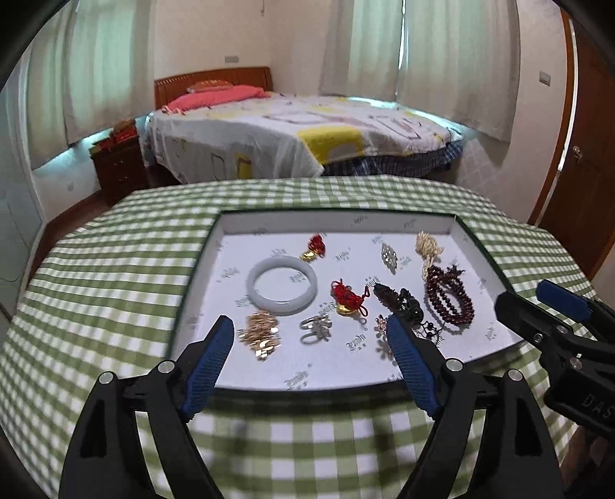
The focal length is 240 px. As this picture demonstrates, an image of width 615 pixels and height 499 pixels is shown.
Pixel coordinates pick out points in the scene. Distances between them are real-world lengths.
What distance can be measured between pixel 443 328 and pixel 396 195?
312mm

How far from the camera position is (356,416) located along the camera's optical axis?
0.460 ft

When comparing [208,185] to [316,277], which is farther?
[208,185]

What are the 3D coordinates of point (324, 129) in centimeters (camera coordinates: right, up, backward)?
(3.5, 32.0, -52.9)

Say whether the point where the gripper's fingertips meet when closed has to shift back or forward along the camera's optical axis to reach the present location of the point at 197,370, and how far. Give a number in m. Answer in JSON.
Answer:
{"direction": "back", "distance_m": 0.060}

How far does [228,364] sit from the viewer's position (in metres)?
0.166

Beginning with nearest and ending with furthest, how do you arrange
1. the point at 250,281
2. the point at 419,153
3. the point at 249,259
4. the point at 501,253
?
the point at 250,281 → the point at 249,259 → the point at 501,253 → the point at 419,153

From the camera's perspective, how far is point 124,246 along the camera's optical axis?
0.889 feet

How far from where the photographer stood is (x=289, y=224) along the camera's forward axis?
0.290 m

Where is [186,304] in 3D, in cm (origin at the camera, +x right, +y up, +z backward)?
(-10.4, -4.0, -17.5)

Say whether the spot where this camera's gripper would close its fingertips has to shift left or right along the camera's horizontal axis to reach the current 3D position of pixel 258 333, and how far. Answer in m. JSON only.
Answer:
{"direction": "left", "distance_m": 0.044}

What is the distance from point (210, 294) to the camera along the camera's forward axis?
217 mm

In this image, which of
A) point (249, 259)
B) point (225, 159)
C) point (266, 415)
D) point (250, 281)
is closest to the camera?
point (266, 415)

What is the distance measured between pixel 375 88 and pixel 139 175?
2.043m

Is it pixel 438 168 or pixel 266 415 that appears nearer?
pixel 266 415

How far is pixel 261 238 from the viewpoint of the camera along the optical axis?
0.942 ft

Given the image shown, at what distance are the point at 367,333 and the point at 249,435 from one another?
5.04 inches

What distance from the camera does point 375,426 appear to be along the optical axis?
133mm

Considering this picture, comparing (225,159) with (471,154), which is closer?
(225,159)

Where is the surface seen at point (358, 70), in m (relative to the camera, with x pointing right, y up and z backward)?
(0.376, 1.483, -1.415)

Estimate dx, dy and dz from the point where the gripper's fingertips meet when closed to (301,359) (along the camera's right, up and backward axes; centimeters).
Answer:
(-0.7, -4.6, -4.3)

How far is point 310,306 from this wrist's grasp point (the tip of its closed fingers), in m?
0.085

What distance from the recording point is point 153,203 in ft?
1.365

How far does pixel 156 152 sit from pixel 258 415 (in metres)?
1.942

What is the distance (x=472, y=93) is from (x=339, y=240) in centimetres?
160.9

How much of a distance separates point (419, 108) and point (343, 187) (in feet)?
4.746

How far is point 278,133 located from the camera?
0.498 meters
